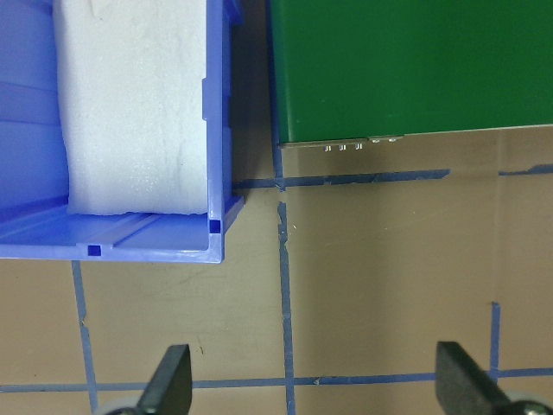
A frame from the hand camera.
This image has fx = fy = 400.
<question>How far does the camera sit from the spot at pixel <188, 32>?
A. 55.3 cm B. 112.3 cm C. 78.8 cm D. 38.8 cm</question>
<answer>D</answer>
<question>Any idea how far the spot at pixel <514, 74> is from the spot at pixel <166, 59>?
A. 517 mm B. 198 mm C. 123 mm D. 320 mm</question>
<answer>D</answer>
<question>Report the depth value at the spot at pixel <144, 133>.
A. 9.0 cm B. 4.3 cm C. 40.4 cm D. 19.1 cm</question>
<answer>C</answer>
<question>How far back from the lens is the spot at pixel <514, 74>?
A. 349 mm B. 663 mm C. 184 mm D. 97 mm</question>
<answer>A</answer>
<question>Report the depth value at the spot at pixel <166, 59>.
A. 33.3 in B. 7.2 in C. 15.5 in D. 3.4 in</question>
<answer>C</answer>
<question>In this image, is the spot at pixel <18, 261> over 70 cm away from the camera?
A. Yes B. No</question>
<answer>B</answer>
